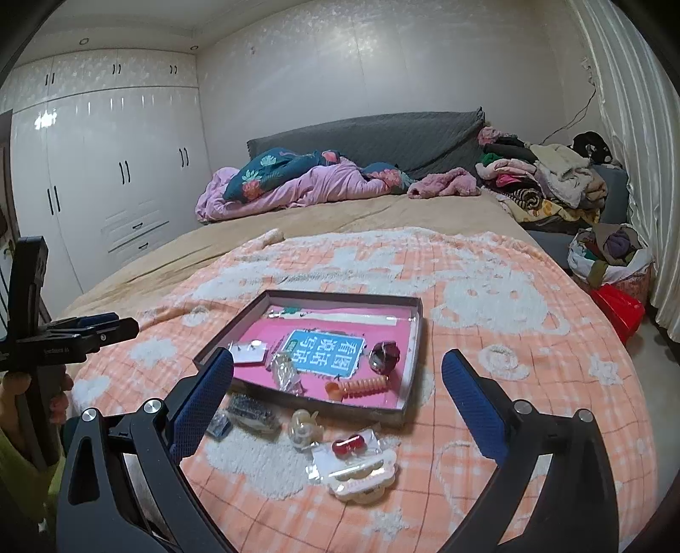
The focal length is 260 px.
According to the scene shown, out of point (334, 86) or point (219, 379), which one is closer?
point (219, 379)

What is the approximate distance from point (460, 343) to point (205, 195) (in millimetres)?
1905

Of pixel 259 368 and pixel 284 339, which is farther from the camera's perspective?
pixel 284 339

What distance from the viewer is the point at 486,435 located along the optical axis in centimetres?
6.5

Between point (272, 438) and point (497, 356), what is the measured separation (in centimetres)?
31.4

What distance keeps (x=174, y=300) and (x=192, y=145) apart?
2654mm

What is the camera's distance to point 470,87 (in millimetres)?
1507

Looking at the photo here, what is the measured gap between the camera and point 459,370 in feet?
0.310

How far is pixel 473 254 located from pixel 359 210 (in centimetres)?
73.8

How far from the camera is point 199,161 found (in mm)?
2511

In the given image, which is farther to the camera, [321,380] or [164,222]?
[164,222]

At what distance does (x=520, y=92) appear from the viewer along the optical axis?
1.323m

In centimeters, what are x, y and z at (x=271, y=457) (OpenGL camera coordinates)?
(-7.4, -19.8, -23.5)

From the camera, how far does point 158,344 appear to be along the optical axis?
438mm

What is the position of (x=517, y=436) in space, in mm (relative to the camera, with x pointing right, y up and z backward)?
(52, -45, -51)

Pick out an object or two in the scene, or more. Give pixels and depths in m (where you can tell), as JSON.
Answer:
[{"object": "dark red bracelet", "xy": [384, 355]}, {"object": "orange spiral tie", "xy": [359, 387]}, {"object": "red bin", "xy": [618, 308]}, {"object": "white clip", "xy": [361, 476], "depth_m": 0.189}]

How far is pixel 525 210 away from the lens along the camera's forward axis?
1.204m

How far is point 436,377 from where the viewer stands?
0.298 metres
